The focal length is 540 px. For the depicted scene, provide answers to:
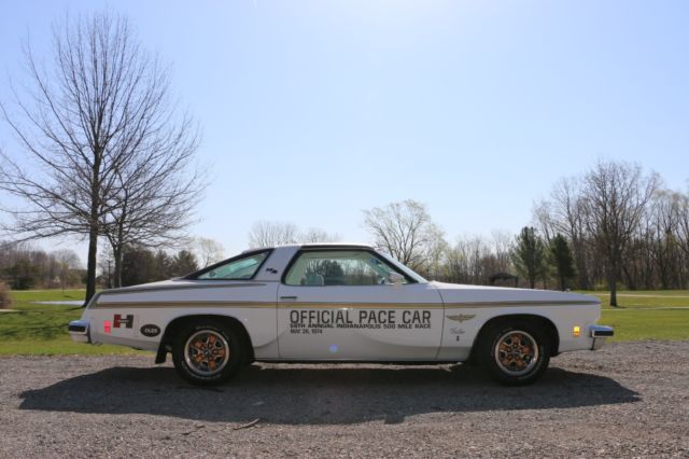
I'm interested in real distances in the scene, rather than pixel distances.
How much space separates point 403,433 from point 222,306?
8.29 feet

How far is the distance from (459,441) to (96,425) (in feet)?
8.94

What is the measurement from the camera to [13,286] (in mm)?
69312

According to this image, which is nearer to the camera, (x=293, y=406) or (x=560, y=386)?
(x=293, y=406)

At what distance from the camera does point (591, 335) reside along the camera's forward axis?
580 centimetres

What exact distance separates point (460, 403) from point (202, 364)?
8.72 ft

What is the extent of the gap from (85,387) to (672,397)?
18.9ft

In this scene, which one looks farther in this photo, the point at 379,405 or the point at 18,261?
the point at 18,261

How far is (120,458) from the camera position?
3.42 metres

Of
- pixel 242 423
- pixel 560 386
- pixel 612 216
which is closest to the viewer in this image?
pixel 242 423

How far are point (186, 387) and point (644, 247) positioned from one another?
80907 mm

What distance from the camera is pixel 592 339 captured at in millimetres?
5805

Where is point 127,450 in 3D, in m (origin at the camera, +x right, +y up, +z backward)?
(-1.42, -1.45, -3.56)

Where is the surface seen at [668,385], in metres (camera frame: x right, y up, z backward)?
(3.38, -1.62, -5.67)

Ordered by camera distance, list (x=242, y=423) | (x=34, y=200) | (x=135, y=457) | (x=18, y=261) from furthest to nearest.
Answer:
(x=18, y=261) > (x=34, y=200) > (x=242, y=423) > (x=135, y=457)

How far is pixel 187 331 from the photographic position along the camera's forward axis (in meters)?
5.73

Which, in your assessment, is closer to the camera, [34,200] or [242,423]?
[242,423]

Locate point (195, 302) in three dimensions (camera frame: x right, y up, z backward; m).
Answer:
(-1.57, -0.76, -5.71)

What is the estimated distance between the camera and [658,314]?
890 inches

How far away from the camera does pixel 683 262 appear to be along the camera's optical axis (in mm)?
79125

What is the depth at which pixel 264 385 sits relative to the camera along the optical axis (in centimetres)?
578

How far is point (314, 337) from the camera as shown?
5.61 m

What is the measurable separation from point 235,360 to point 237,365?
73mm
